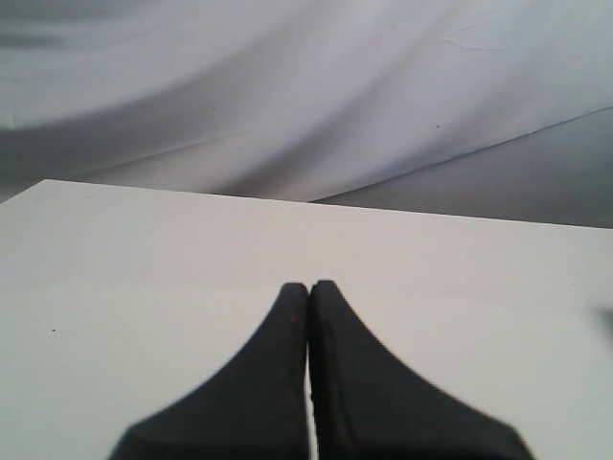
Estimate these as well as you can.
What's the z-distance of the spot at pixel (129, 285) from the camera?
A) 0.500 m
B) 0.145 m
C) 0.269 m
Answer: A)
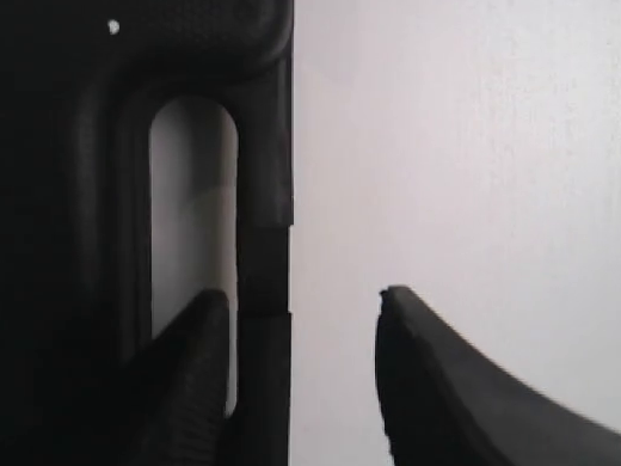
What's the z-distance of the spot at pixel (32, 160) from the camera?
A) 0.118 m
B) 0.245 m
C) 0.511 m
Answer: A)
